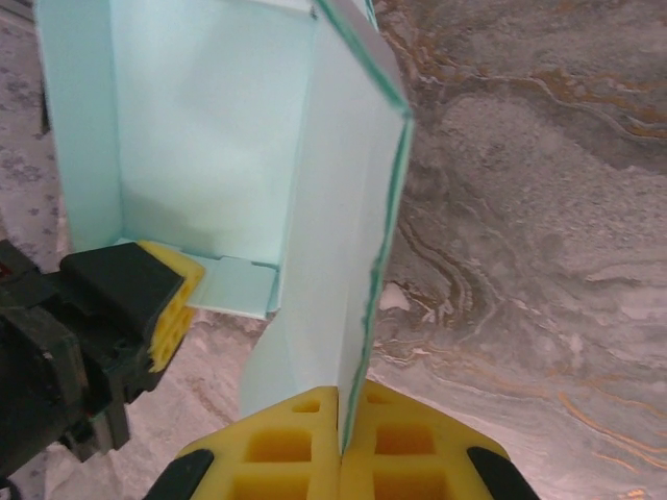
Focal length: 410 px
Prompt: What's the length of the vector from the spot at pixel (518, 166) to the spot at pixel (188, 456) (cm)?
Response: approx. 22 cm

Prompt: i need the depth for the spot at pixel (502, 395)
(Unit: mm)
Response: approx. 222 mm

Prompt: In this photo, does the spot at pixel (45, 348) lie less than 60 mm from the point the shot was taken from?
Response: no

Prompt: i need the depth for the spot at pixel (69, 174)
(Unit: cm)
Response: approx. 19 cm

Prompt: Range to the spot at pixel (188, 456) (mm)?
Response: approx. 63 mm

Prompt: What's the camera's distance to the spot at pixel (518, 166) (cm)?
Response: approx. 23 cm

